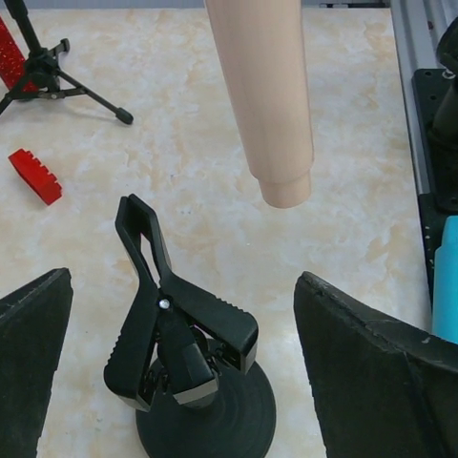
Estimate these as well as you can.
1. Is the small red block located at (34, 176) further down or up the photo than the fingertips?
up
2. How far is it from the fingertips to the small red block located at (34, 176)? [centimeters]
33.1
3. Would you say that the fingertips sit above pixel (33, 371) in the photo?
yes
